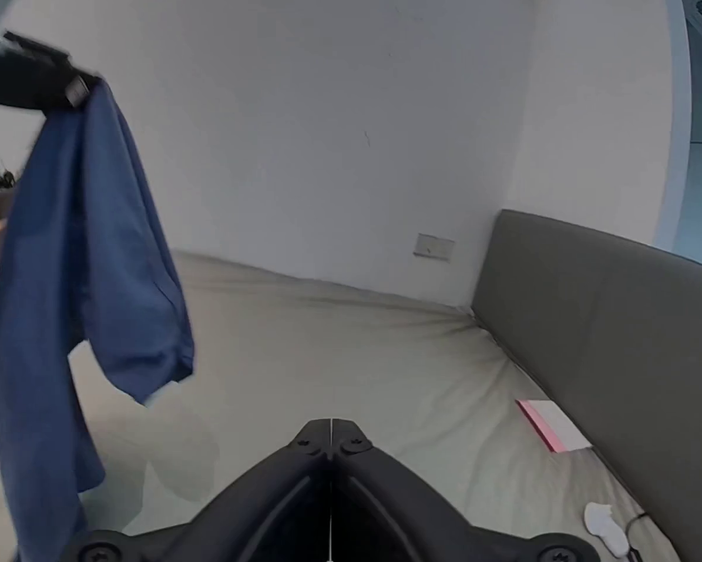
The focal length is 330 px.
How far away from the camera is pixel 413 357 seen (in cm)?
98.2

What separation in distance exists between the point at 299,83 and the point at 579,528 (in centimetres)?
165.4

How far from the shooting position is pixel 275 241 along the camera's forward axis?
1417 millimetres

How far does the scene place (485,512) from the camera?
1.497 ft

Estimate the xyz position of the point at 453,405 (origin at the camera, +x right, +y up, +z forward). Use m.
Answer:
(0.259, -0.308, 0.770)

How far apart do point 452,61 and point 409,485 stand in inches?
63.43

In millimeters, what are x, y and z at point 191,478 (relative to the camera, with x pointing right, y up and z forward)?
(-240, -303, 413)

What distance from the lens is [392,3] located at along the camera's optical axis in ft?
3.739

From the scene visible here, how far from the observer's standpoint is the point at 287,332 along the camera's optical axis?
960 millimetres

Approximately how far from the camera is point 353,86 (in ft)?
4.101

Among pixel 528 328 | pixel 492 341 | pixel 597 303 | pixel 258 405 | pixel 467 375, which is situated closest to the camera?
pixel 258 405

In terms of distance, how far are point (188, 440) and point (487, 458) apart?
0.580 m

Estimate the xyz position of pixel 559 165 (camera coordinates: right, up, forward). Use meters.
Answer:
(0.795, 0.434, 1.061)

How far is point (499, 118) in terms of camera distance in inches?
51.79

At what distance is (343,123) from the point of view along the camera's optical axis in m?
1.293

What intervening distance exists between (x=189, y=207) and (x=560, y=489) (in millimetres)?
1609

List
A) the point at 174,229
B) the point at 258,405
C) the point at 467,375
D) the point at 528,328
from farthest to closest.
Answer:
the point at 174,229, the point at 528,328, the point at 467,375, the point at 258,405

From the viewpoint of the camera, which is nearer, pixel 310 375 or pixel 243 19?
pixel 310 375

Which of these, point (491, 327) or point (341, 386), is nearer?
point (341, 386)

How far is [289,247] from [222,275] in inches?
12.77

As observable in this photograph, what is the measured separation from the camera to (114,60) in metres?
1.092

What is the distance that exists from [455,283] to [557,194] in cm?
63.1

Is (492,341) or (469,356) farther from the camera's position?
(492,341)
